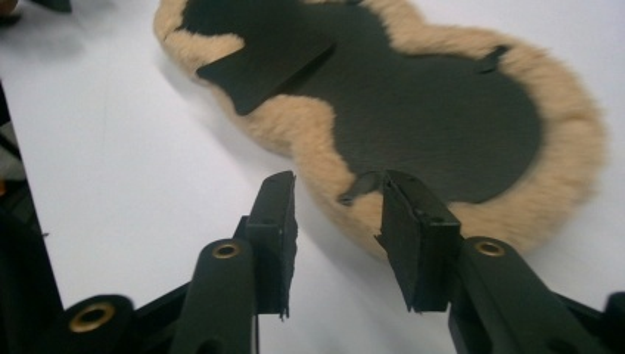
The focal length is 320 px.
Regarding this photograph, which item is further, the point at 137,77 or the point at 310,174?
the point at 137,77

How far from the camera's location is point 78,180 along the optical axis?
0.645 feet

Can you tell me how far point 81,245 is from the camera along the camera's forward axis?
0.561 ft

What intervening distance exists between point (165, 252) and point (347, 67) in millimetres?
138

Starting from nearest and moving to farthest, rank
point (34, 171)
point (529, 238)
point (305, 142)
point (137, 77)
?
point (529, 238), point (305, 142), point (34, 171), point (137, 77)

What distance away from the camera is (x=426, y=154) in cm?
13.4

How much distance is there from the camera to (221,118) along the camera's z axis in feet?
0.665

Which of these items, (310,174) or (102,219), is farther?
(102,219)

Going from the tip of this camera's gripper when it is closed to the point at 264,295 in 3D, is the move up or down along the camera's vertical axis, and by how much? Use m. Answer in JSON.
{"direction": "down", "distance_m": 0.021}

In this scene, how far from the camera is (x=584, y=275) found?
12.3 centimetres

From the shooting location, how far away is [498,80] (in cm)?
15.2

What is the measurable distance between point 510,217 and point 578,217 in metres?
0.055

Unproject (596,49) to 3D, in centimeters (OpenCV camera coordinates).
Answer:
(16.1, -7.2, 18.1)

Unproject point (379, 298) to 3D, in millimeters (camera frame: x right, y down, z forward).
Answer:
(28, 50, 132)

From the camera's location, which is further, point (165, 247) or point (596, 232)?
point (165, 247)

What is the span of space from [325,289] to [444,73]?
12.3 cm

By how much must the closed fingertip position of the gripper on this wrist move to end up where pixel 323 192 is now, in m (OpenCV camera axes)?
(-0.004, 0.000, 0.018)

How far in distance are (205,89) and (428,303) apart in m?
0.199

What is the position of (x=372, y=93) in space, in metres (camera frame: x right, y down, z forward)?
(0.032, -0.044, 0.168)

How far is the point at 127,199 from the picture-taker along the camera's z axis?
0.182 metres

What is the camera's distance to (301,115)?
0.164m

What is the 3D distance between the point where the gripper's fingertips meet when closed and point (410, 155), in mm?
43

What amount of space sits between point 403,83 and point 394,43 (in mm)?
30

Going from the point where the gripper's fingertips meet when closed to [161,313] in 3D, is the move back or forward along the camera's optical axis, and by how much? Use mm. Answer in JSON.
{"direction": "back", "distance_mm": 50}

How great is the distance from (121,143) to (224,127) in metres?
0.071

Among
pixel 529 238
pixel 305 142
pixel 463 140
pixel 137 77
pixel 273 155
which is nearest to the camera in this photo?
pixel 529 238

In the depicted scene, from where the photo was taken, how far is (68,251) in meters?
0.170
